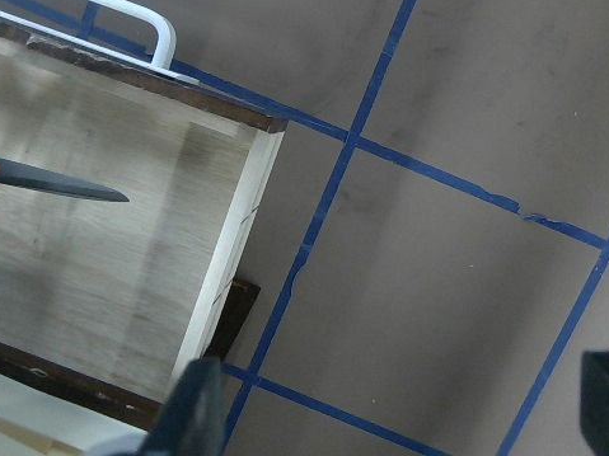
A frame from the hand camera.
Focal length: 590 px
In gripper-forward terms, how far away is the drawer at (x=73, y=229) from the tips? Measure in cm.
About 23.7 cm.

I need to center on the drawer at (x=73, y=229). Shift left or right?
Left.

